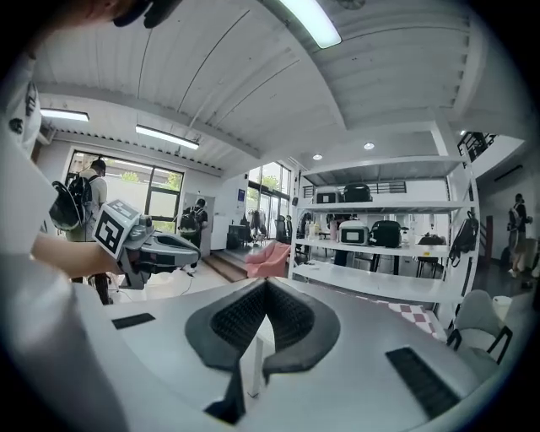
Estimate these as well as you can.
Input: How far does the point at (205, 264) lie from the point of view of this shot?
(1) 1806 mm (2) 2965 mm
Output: (2) 2965 mm
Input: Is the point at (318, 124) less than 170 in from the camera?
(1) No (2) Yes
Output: (2) Yes
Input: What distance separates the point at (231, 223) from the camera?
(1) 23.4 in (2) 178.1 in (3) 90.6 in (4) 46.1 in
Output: (2) 178.1 in
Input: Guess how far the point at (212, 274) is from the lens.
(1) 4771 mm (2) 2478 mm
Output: (2) 2478 mm
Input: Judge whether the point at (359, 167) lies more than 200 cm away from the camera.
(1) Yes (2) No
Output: (2) No
